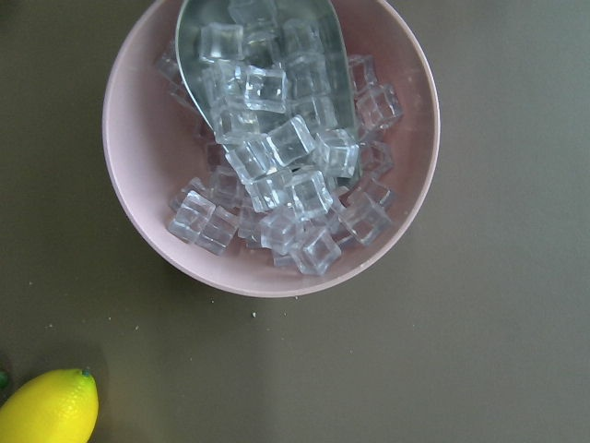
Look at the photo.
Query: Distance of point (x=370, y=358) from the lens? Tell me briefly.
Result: About 348 millimeters from the camera.
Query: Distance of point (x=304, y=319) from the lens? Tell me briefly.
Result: About 350 millimeters from the camera.
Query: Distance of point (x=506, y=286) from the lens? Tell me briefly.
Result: About 344 millimeters from the camera.
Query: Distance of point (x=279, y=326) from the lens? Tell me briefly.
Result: About 351 millimeters from the camera.
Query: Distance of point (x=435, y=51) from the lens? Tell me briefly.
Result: About 344 millimeters from the camera.
